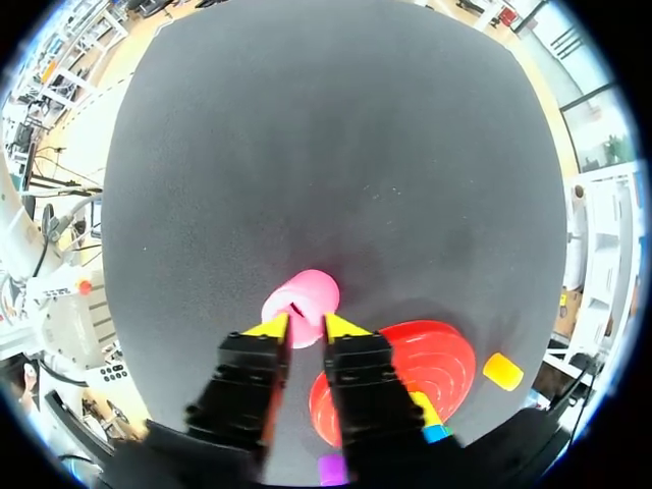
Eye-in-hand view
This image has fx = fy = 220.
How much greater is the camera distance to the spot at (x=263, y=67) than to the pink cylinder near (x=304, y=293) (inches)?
1.7 in.
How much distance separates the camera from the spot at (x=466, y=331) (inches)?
6.3 in.
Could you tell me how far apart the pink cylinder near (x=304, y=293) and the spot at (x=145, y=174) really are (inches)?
7.4 in.
